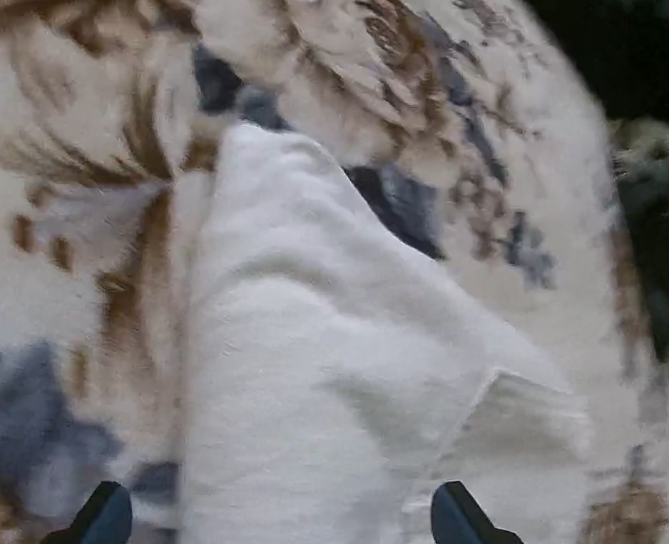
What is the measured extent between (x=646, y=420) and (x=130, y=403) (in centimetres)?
62.5

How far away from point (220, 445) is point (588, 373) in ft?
1.142

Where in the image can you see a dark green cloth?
[632,23]

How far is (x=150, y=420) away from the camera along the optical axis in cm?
13.3

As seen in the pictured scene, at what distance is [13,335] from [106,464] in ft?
0.175

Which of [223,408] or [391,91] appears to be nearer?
[223,408]

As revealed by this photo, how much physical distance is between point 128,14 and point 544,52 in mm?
570

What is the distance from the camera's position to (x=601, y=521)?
339mm

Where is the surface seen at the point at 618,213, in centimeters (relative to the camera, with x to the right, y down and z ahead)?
(38.8, -10.0, 51.0)

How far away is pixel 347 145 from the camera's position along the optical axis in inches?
8.34

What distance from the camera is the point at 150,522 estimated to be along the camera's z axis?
12.2 cm

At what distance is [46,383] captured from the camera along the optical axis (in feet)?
0.376

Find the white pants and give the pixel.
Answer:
[312, 450]

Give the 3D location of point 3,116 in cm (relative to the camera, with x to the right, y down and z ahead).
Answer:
(-11.6, -6.6, 12.1)

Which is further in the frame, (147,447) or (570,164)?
(570,164)

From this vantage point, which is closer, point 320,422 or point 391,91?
point 320,422

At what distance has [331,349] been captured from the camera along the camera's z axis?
13.8 cm

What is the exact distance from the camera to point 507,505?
0.161m

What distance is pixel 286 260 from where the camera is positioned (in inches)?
5.67
